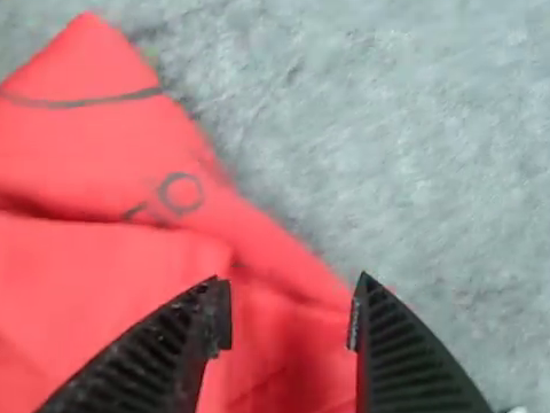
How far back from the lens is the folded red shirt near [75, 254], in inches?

5.8

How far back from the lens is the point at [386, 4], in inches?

7.1

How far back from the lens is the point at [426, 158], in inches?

7.6

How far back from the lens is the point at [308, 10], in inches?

6.9

